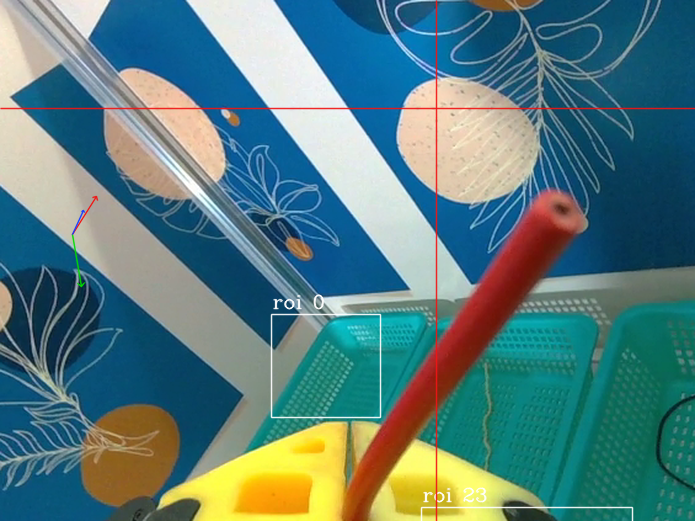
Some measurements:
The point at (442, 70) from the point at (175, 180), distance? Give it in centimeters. 55.5
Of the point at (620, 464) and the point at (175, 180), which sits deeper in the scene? point at (175, 180)
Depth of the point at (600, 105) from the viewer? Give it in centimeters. 45.6
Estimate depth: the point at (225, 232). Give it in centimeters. 93.3
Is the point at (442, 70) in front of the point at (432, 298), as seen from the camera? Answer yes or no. yes
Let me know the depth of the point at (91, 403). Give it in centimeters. 74.9
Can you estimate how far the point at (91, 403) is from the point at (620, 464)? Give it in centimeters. 73.5
